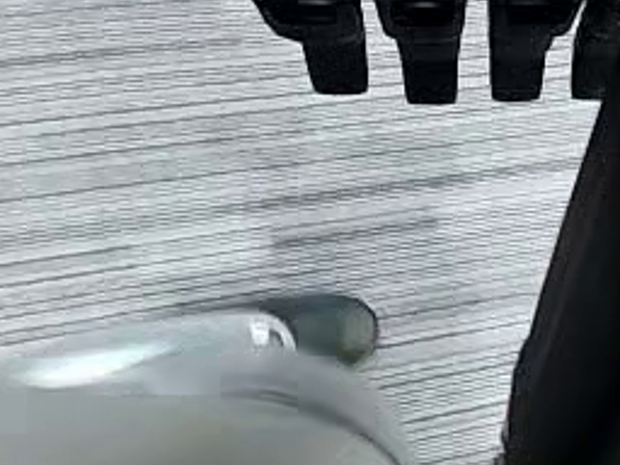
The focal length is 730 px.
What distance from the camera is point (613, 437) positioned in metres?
0.062

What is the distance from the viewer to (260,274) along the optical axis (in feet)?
2.034

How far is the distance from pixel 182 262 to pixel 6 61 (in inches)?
8.32

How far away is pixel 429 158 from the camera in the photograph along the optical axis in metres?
0.620

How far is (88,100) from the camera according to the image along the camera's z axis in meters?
0.642

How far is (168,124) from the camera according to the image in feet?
2.088

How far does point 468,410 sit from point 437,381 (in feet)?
0.116

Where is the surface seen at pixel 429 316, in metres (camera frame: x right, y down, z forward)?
(0.100, 0.070, 0.607)

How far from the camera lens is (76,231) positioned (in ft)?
2.080

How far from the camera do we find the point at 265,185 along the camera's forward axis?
24.67 inches

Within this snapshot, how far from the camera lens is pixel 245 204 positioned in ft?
2.055

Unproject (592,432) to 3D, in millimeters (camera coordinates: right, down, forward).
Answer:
(25, 18, 64)

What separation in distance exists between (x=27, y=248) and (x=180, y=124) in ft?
0.480

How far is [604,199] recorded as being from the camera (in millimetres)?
61

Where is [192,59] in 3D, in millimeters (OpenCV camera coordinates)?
(-92, -143, 640)
